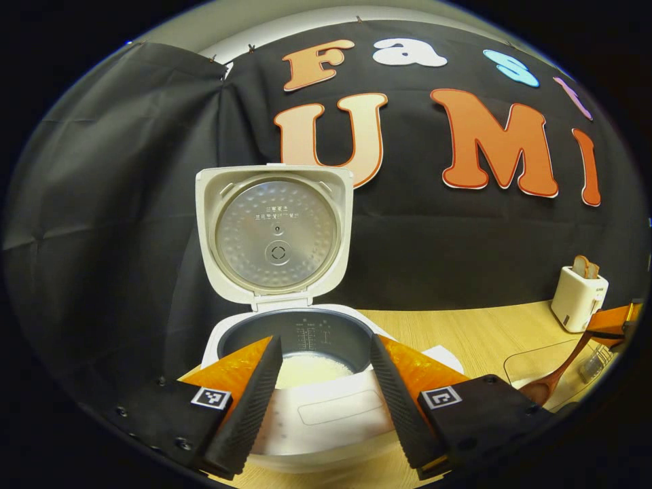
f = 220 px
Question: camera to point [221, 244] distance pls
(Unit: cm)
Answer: about 29.2 centimetres

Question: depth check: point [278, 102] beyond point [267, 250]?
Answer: yes

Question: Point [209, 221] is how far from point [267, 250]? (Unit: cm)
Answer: about 10.0 centimetres

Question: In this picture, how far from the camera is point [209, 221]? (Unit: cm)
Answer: about 27.2 centimetres

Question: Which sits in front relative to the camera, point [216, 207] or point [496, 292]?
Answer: point [216, 207]

